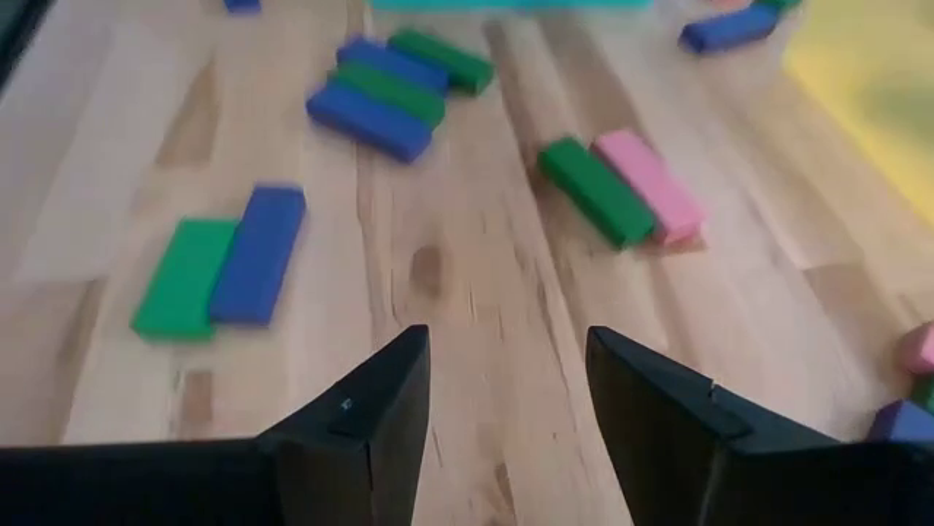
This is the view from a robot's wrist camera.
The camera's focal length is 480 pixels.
Only counting the approach direction, the green block at (x=607, y=202) is forward of the fingertip plane by 15.2 cm.
The side offset from the fingertips to the blue block at (x=244, y=297) works out to 11.4 cm to the left.
The approach depth from the fingertips to the blue block at (x=244, y=297) is about 9.6 cm.
With the gripper as reference, the green block at (x=607, y=202) sits to the right.
Measured sideways from the fingers, the position of the pink block at (x=639, y=168) is 8.2 cm to the right.
The forward offset of the pink block at (x=639, y=168) from the gripper's fingertips along the gripper's pointing direction is 17.3 cm.
